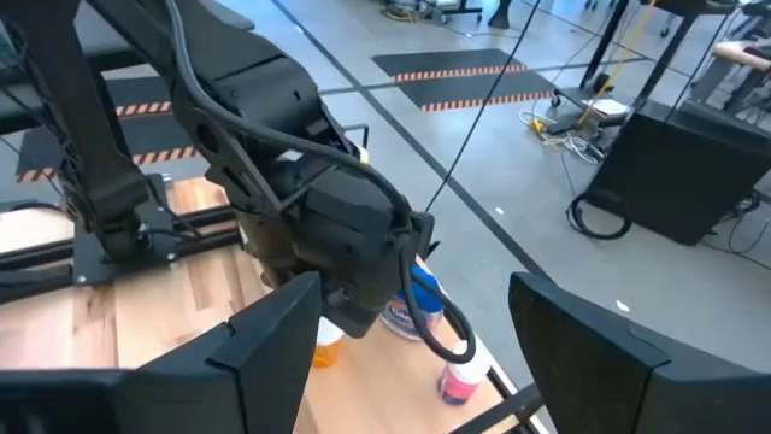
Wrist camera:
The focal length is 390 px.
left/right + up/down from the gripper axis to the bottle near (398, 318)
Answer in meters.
Go 0.008m right and 0.217m down.
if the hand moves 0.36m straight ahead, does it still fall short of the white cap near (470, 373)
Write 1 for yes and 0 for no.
0
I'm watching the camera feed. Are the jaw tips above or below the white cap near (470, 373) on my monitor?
The jaw tips appear above the white cap near (470, 373) in the picture.
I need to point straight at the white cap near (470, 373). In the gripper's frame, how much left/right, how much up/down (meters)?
Move 0.075m right and 0.218m down.
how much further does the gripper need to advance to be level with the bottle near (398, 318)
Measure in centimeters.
29.5cm or so.
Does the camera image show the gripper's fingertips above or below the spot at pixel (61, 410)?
In the camera image, the gripper's fingertips are above the spot at pixel (61, 410).
